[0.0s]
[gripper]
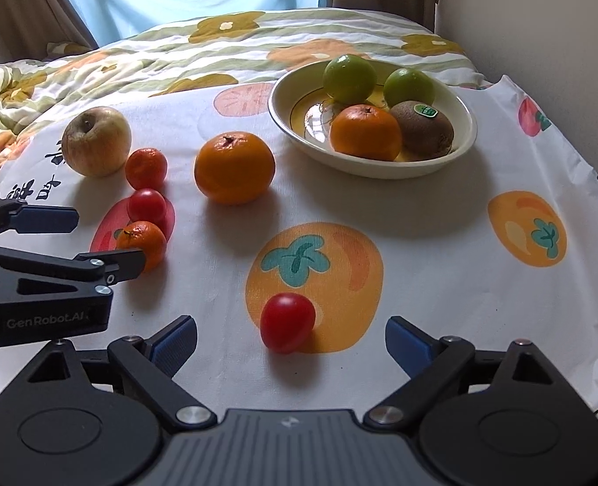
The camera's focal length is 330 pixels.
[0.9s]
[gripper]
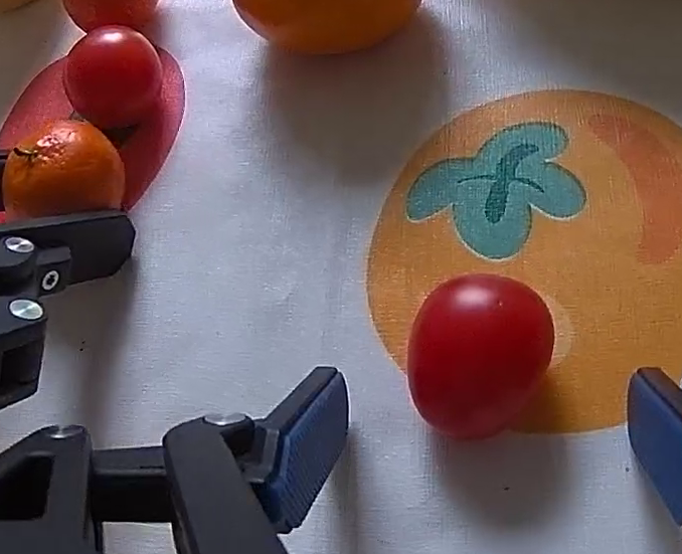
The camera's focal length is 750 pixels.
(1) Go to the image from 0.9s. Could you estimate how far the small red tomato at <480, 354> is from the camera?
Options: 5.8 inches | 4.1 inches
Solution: 5.8 inches
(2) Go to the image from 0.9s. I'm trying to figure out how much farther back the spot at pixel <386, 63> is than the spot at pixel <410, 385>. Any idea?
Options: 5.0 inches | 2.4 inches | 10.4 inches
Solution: 2.4 inches
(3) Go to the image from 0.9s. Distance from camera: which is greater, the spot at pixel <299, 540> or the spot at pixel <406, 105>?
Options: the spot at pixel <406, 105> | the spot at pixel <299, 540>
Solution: the spot at pixel <406, 105>
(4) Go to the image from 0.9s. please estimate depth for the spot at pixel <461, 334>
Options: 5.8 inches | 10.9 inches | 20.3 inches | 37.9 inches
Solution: 5.8 inches
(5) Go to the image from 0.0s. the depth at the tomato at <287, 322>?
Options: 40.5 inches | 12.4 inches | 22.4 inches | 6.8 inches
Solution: 6.8 inches
